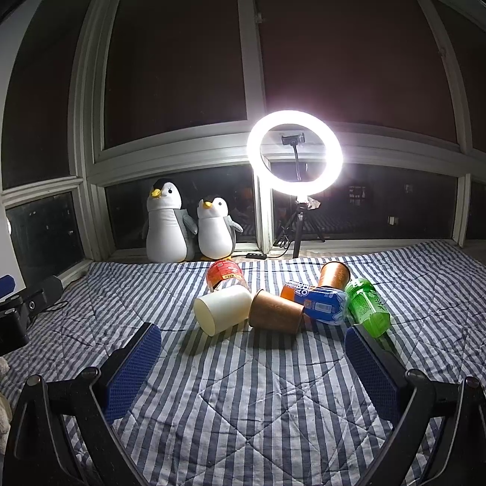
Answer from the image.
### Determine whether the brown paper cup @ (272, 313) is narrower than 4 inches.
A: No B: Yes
B

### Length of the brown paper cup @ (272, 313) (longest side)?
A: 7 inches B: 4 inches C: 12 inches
B

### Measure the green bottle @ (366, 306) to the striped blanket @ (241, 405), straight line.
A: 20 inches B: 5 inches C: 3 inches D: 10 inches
D

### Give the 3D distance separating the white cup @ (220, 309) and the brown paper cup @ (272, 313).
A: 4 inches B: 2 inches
A

